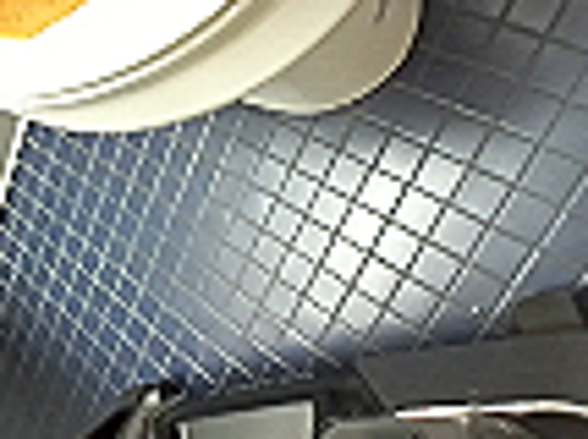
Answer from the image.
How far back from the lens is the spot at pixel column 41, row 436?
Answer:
roughly 38.0 inches
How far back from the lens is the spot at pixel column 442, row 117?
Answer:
roughly 24.1 inches
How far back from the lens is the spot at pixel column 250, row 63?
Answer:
roughly 10.7 inches
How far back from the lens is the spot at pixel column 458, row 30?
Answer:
roughly 23.6 inches
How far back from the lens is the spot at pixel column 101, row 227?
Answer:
roughly 34.1 inches
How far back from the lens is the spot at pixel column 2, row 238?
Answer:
roughly 39.1 inches
